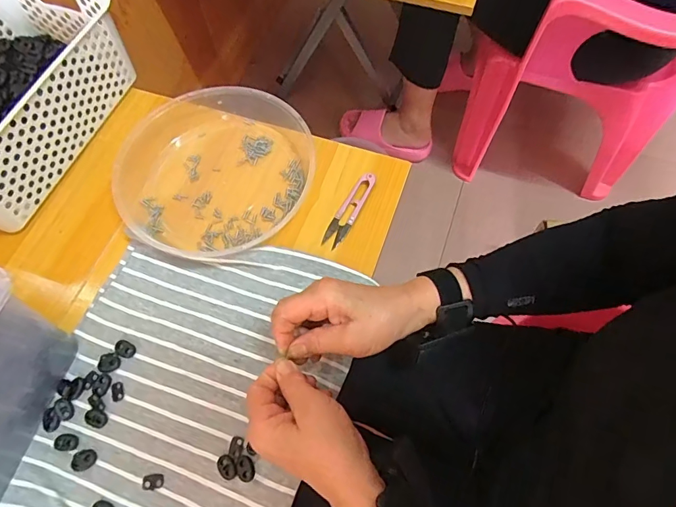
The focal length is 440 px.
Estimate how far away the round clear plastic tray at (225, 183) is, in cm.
52.3
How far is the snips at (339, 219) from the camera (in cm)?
51.1
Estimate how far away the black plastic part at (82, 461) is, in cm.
40.9
